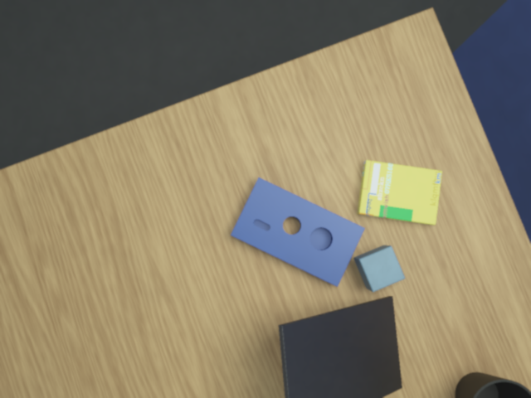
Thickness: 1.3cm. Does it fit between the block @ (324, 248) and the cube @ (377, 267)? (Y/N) N
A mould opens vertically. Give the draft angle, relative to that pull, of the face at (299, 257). roughly 90 deg
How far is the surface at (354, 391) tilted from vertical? roughly 47 deg
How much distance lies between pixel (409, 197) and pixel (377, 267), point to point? roughly 11.3cm
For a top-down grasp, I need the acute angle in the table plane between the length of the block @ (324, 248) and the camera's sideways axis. roughly 26 deg
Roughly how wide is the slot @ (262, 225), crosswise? roughly 1.0cm
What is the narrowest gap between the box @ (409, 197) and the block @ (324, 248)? roughly 1.5cm
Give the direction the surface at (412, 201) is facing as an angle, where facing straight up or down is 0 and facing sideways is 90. roughly 0 deg
